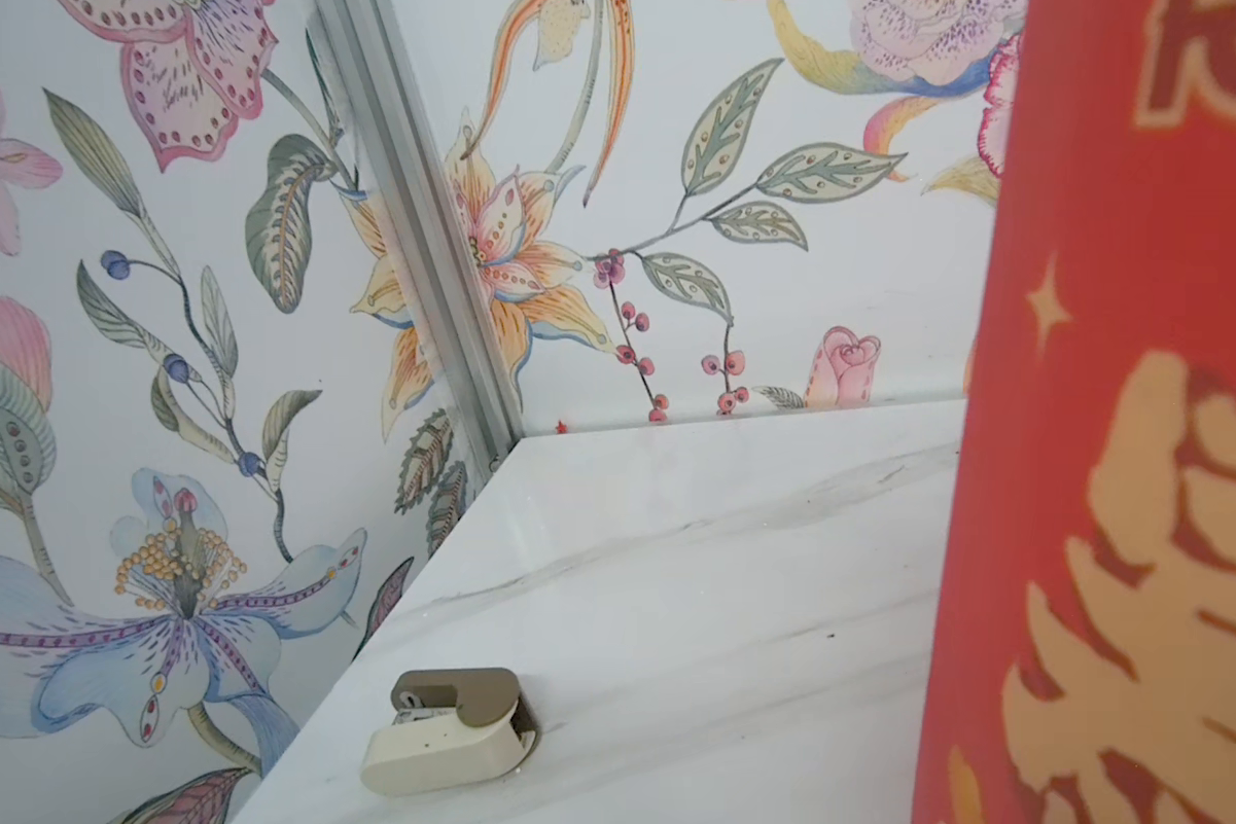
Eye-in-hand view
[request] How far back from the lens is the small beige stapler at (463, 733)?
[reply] 26.3 centimeters
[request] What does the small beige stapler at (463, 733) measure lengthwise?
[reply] 6.4 centimeters
